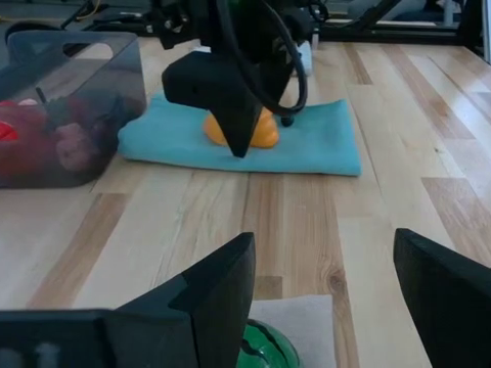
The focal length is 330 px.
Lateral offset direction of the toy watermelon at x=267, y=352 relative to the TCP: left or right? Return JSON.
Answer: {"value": "left"}
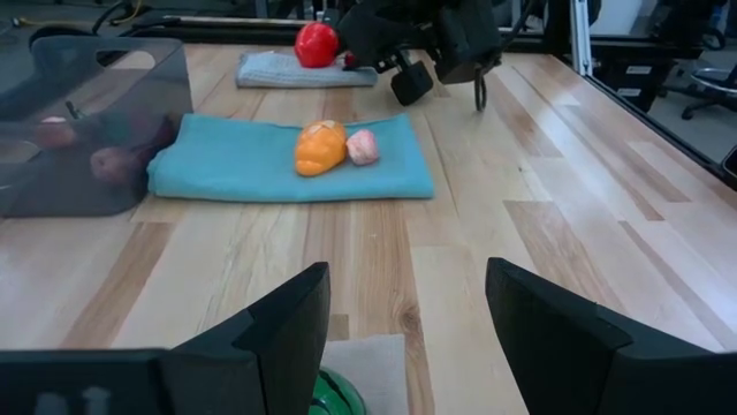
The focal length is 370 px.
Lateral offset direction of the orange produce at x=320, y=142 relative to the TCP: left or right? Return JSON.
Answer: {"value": "left"}
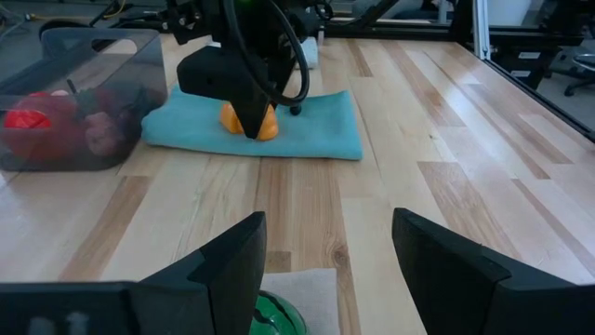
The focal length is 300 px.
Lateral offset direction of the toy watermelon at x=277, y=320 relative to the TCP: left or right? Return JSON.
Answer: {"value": "left"}
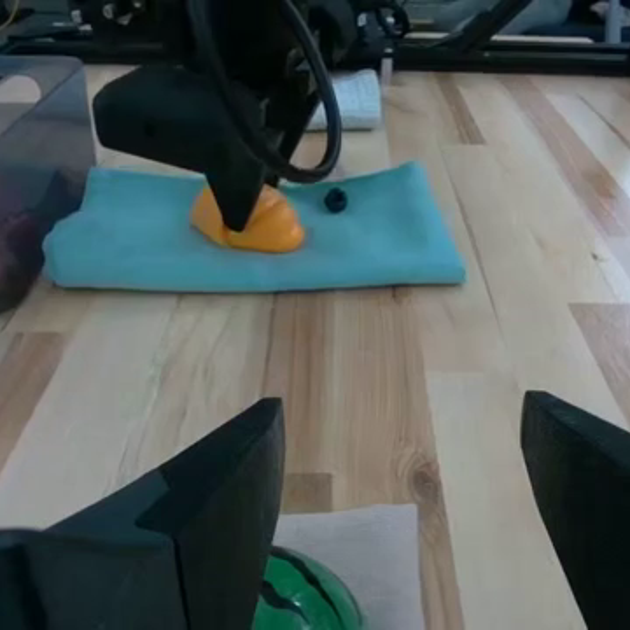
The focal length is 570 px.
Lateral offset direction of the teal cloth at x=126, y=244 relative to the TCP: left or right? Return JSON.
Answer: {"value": "left"}
